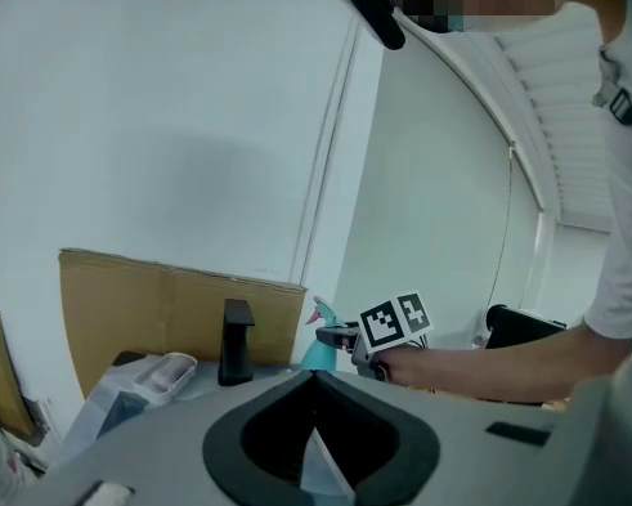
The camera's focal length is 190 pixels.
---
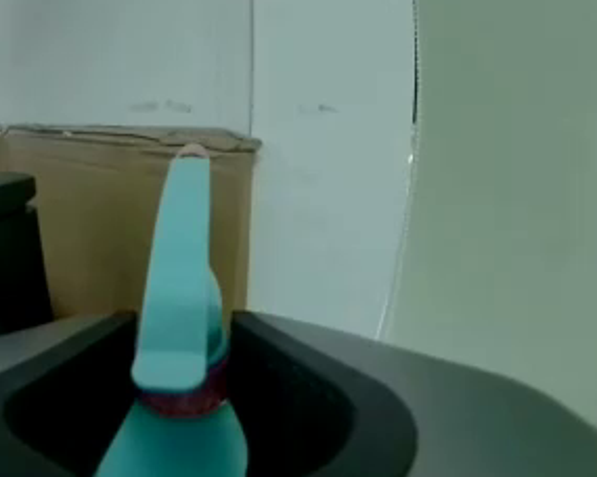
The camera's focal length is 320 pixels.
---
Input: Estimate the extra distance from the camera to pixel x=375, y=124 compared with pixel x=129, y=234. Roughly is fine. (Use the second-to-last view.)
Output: 40 cm
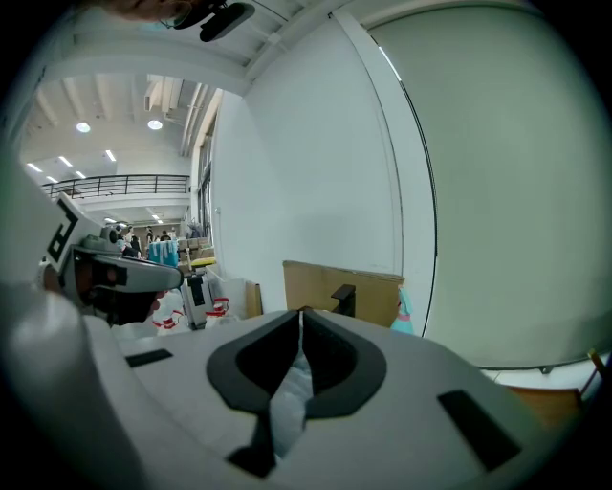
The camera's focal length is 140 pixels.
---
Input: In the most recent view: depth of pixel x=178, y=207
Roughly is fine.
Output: 458 cm
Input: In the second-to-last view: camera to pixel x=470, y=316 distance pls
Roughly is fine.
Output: 21 cm
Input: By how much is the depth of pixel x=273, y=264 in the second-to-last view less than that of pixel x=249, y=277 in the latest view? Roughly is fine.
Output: 98 cm
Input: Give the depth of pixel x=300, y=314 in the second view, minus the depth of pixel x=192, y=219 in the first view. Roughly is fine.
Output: -15 cm
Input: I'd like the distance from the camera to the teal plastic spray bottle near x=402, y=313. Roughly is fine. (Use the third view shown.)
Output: 30 cm
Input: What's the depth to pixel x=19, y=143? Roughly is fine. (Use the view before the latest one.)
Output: 23 cm
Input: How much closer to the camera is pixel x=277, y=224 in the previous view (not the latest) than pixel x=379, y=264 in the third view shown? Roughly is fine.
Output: 27 cm
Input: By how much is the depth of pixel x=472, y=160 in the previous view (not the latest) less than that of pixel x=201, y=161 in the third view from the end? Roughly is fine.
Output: 19 cm
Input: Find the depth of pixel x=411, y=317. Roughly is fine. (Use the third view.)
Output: 38 cm
